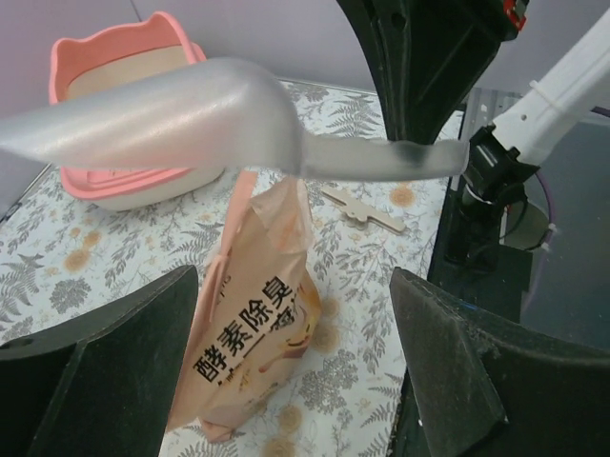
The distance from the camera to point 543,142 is 42.1 cm.
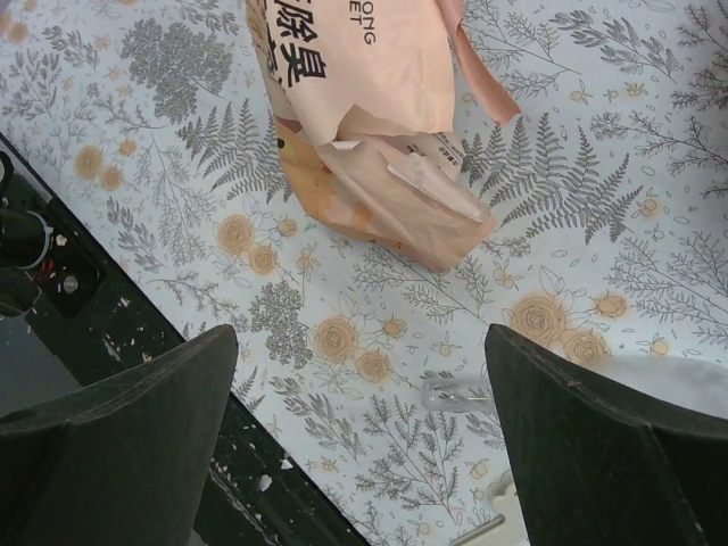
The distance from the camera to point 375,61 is 24.4 cm.
